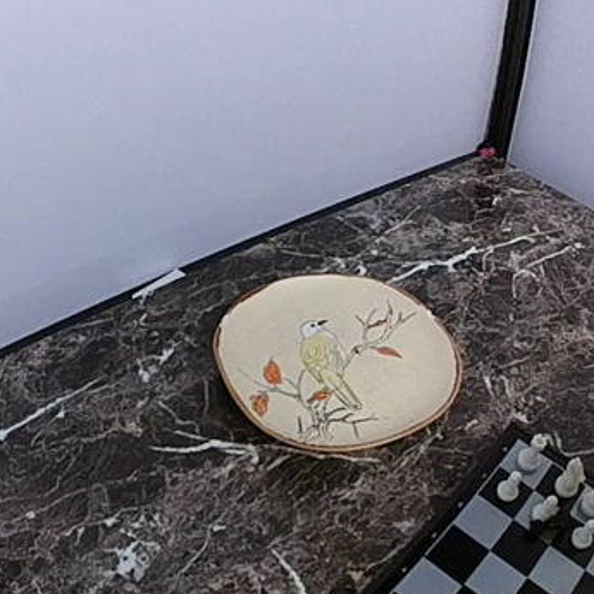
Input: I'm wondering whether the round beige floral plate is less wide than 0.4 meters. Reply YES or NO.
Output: YES
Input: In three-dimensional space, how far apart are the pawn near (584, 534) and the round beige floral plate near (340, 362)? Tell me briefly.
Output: approx 0.237 meters
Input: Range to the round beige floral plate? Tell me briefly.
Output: Roughly 0.482 meters from the viewpoint.
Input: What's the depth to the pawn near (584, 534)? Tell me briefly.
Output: 0.338 meters or so.
